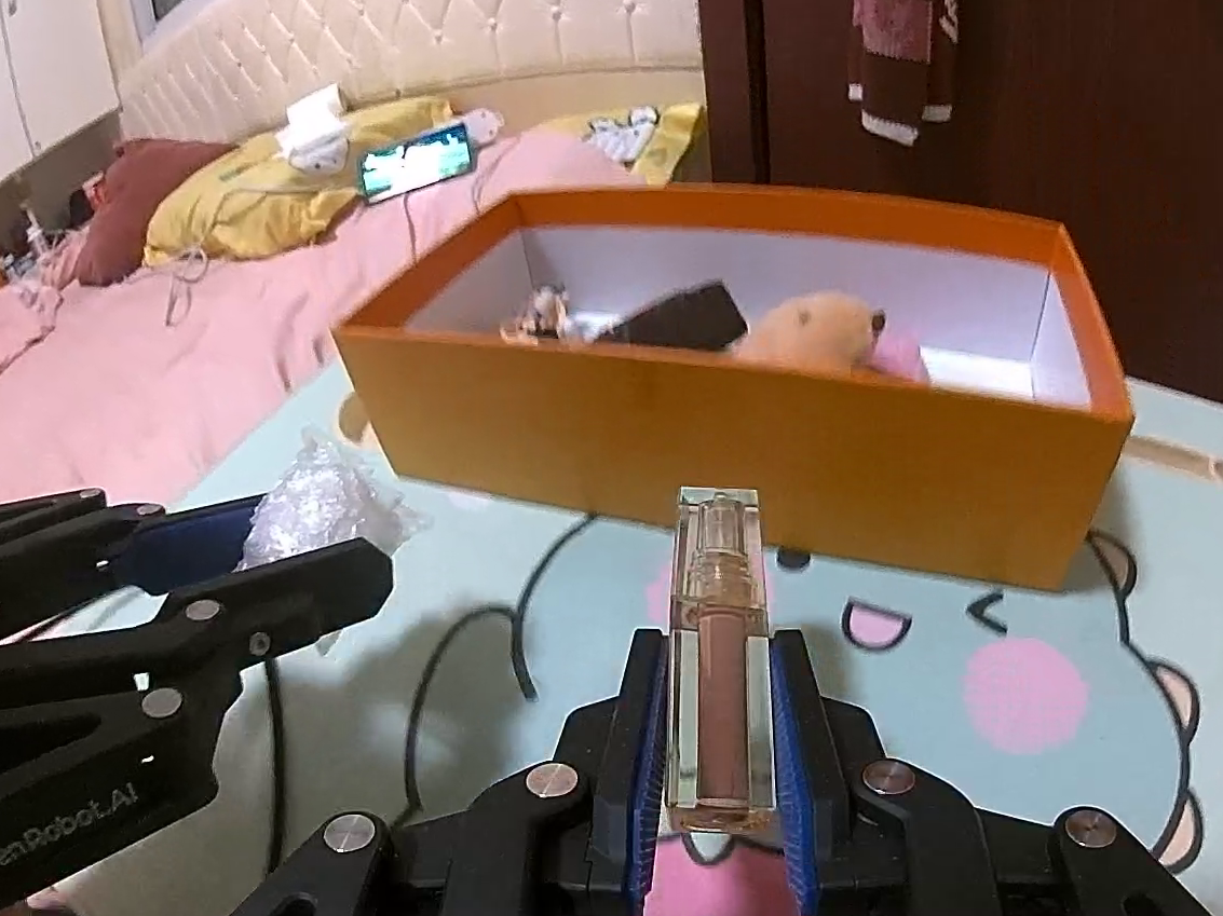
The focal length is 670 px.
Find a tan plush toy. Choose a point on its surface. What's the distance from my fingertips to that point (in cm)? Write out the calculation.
Where the fingertips would meet: pixel (714, 667), depth ≈ 12.9 cm
Tan plush toy: pixel (825, 332), depth ≈ 21.7 cm
Ahead = object depth - fingertip depth = 21.7 - 12.9 = 8.8 cm
Right of the fingertips ≈ 3.8 cm
Down from the fingertips ≈ -8.7 cm
Straight-line distance = sqrt(ahead^2 + right^2 + down^2) = sqrt(8.8^2 + 3.8^2 + (-8.7)^2) = 12.9 cm
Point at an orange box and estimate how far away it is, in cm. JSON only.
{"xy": [981, 474], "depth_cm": 15.5}
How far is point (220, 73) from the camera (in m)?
0.92
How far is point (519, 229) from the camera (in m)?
0.28
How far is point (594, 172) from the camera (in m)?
0.65
